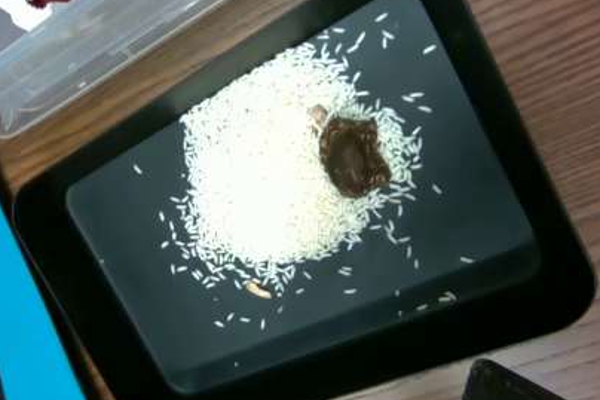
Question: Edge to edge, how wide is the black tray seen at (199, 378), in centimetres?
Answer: 27.9 cm

